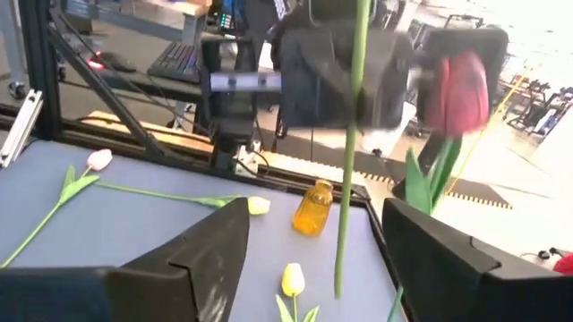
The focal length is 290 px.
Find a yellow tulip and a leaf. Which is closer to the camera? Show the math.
Yellow tulip: at (293, 277), depth ≈ 44.8 cm
Leaf: at (86, 180), depth ≈ 51.2 cm
Compare the depths: 44.8 < 51.2
Answer: yellow tulip
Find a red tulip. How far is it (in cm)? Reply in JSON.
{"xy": [452, 90], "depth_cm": 17.2}
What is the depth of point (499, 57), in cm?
16.9
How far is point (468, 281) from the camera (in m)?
0.062
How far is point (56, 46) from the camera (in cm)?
50.7
